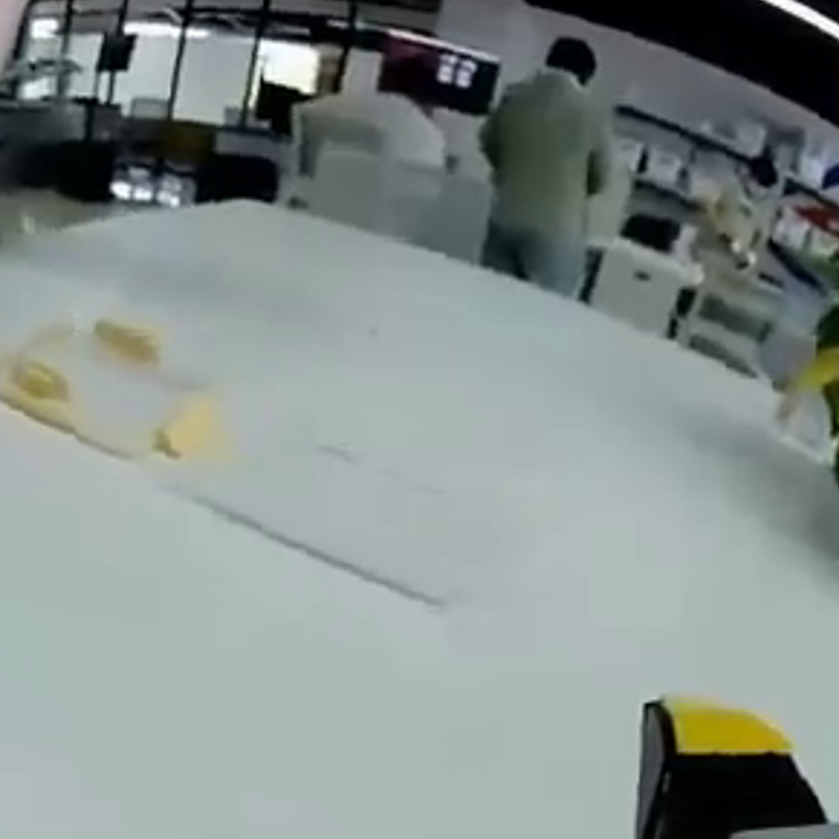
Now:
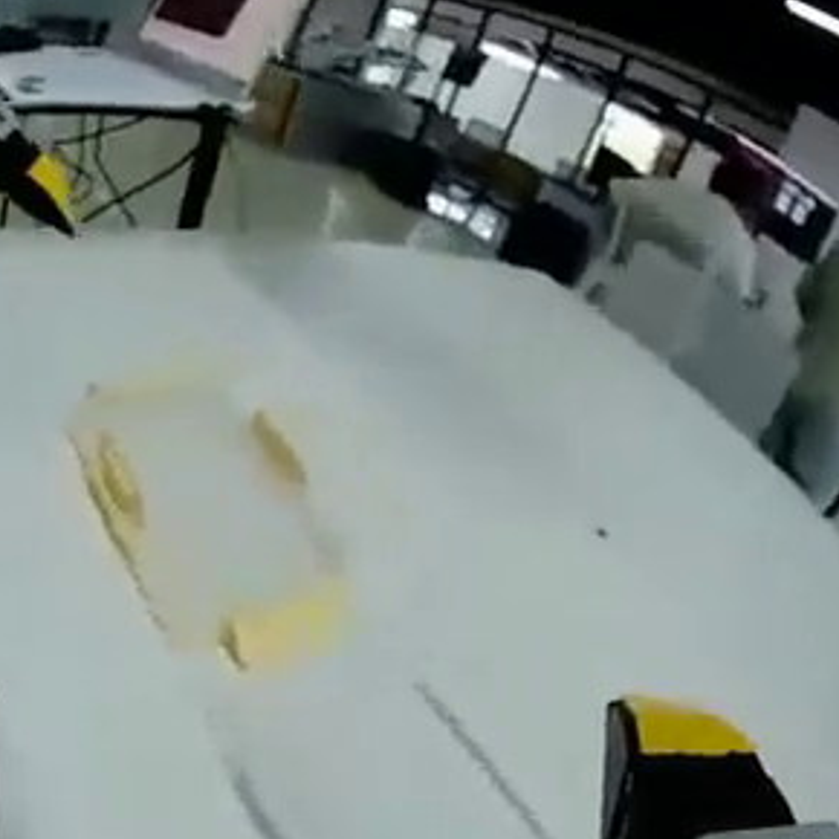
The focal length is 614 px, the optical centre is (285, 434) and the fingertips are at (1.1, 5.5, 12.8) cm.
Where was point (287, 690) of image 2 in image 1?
[215, 458]
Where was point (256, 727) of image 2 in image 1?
[208, 488]
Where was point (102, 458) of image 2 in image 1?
[18, 376]
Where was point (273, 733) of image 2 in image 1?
[225, 487]
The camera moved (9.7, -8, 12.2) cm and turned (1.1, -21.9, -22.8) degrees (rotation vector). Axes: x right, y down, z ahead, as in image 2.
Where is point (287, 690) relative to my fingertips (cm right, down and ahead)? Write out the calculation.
Same point in image 1: (215, 458)
Lens distortion: too large to triangulate
Depth ~ 25.7 cm
Right of the camera ~ 0.1 cm
Down from the camera ~ 11.4 cm
From the fingertips = (right, down, depth) - fingertips = (0.1, 11.4, 25.7) - (1.1, 5.5, 12.8) = (-1.0, 5.9, 12.9) cm
Would the fingertips close on that exact spot? no
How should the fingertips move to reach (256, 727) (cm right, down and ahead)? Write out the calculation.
Same point in image 1: (208, 488)
Lens distortion: too large to triangulate
Depth ~ 23.7 cm
Right of the camera ~ -1.3 cm
Down from the camera ~ 12.3 cm
From the fingertips = (right, down, depth) - fingertips = (-1.3, 12.3, 23.7) - (1.1, 5.5, 12.8) = (-2.4, 6.8, 10.9) cm
Would the fingertips close on that exact spot? no
